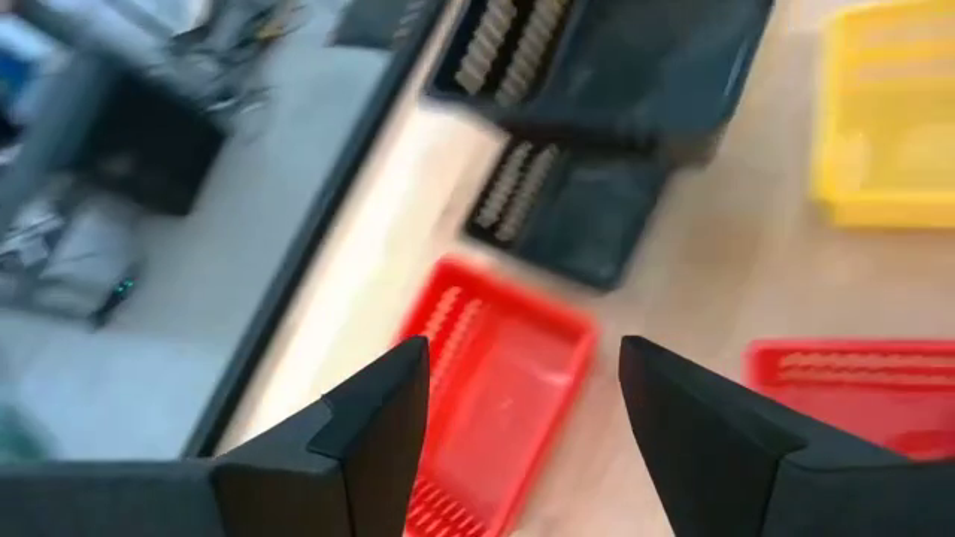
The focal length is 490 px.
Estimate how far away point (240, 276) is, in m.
1.822
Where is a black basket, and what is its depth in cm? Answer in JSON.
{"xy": [564, 203], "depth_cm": 35.7}
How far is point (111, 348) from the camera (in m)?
2.062
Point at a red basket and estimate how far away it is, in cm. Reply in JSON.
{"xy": [512, 342], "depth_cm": 33.9}
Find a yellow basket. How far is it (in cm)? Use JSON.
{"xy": [884, 181], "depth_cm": 27.0}
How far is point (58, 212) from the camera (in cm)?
223.8
